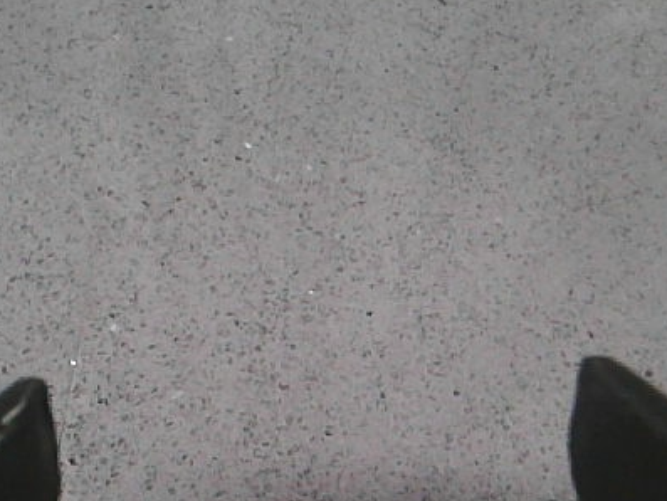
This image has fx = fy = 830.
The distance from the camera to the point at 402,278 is 36.4 cm.
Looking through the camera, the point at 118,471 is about 30.9 cm away.
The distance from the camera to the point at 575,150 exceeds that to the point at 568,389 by 6.7 cm.
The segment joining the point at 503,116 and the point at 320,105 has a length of 9.3 cm.
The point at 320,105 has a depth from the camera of 41.2 cm.
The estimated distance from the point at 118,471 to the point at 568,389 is 18.0 cm.
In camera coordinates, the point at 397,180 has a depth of 39.2 cm.
